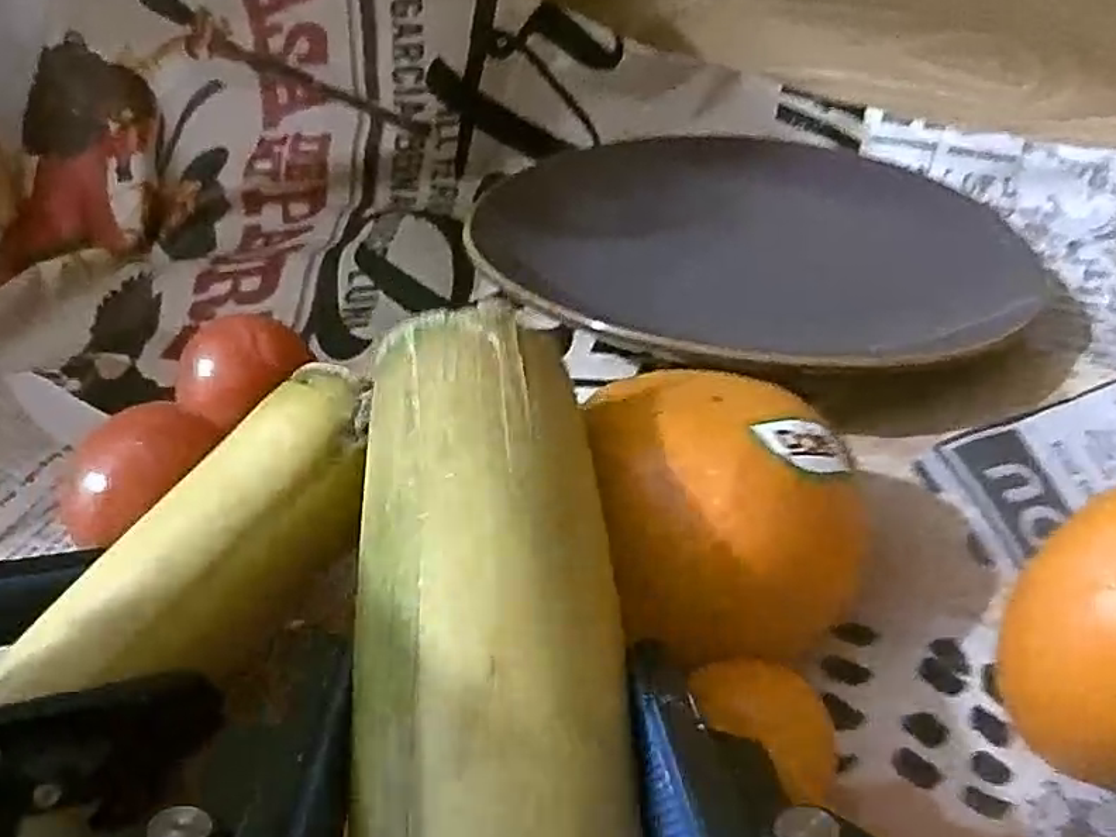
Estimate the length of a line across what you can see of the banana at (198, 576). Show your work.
Actual span ~ 3.3 cm
Opposite edges: (141, 517), (264, 643)
Span in pixels = sqrt((264 - 141)**2 + (643 - 517)**2) = 176 px
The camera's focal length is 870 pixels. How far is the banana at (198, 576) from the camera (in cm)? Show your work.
Distance = focal length * actual span / span in pixels = 870 * 3.3 / 176 = 16.3 cm
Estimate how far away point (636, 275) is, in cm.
28.1
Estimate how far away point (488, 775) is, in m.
0.09
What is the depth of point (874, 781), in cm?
14.3
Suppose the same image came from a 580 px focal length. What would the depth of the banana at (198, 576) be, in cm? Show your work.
Distance = focal length * actual span / span in pixels = 580 * 3.3 / 176 = 10.9 cm
